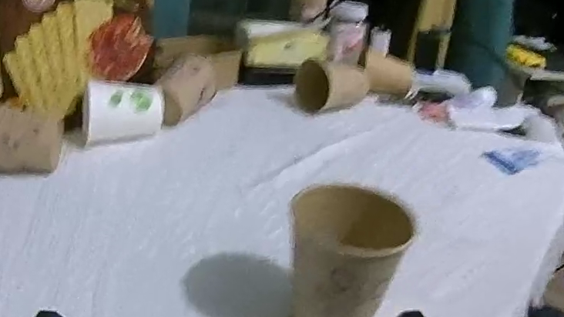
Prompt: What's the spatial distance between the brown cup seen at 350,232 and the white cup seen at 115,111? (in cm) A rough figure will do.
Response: The segment joining the brown cup seen at 350,232 and the white cup seen at 115,111 has a length of 29 cm.

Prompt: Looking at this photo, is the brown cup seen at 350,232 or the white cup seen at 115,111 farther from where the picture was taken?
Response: Between the brown cup seen at 350,232 and the white cup seen at 115,111, the object deeper in the scene is the white cup.

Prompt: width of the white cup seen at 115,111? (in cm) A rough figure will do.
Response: Measured across, the white cup seen at 115,111 comes to 6 cm.

